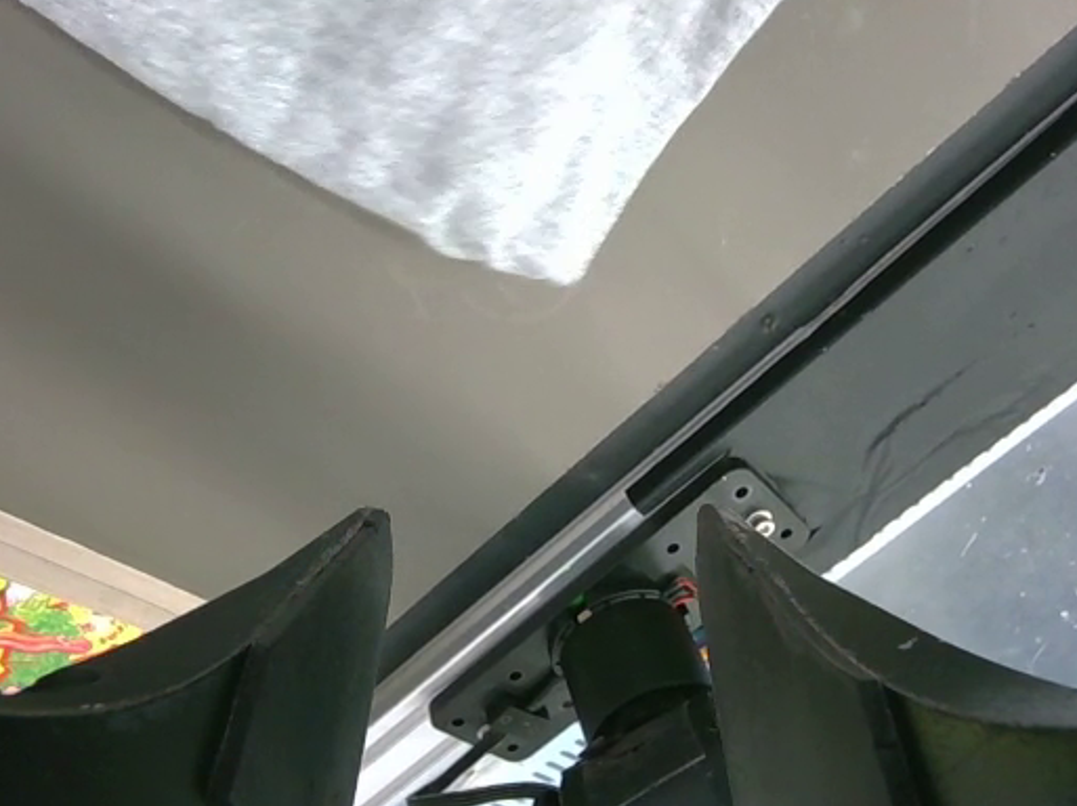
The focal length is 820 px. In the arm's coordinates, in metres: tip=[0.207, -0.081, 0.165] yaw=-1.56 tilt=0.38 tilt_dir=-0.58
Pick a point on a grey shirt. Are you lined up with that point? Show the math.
Grey shirt: pixel (441, 68)
Going straight down, the gripper lands at: (444, 245)
Offset right in the image: about 0.003 m
Offset up in the image: about 0.058 m
Image right, in the arm's axes = (cos(yaw), sin(yaw)) = (cos(-1.56), sin(-1.56)) = (0.011, -1.000)
Image up, in the arm's axes = (-sin(yaw), cos(yaw)) = (1.000, 0.011)
Move = offset right * image right + offset up * image up = 0.003 * (0.011, -1.000) + 0.058 * (1.000, 0.011) = (0.058, -0.002) m
New position = tip + move = (0.207, -0.081) + (0.058, -0.002) = (0.265, -0.083) m
Distance to move = sqrt(0.058^2 + (-0.002)^2) = 0.058 m
Lined up (within 0.02 m)? 0.058 >= 0.02, so no
